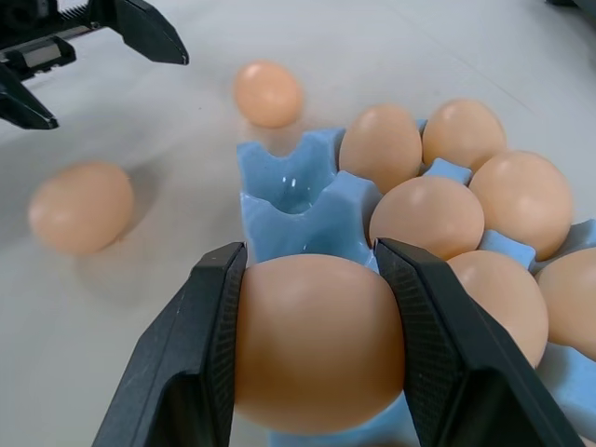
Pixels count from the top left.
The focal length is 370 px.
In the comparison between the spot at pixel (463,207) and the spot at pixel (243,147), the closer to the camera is the spot at pixel (463,207).
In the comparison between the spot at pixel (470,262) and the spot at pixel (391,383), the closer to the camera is the spot at pixel (391,383).
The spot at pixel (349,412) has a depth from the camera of 7.3 cm.
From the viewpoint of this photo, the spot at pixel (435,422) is 6.3 cm away.
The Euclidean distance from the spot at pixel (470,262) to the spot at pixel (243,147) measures 11.5 cm.
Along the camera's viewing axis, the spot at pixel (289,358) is 7.2 cm out.
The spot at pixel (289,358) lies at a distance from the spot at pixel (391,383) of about 2.2 cm.
